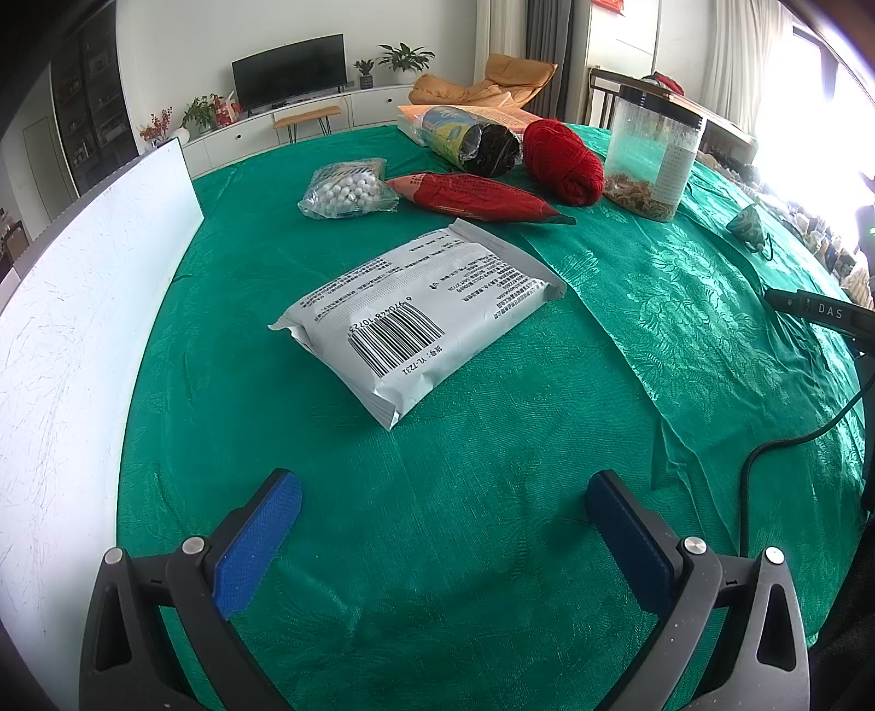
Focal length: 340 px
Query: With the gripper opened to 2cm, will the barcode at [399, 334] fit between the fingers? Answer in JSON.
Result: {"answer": false}
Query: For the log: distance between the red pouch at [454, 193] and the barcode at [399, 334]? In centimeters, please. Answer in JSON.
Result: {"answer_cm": 13.6}
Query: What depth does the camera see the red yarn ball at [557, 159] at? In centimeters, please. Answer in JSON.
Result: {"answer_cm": 22.7}
